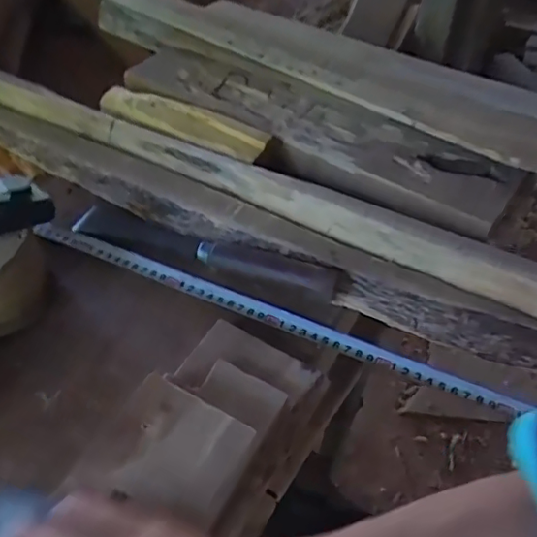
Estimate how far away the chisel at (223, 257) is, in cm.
52.2
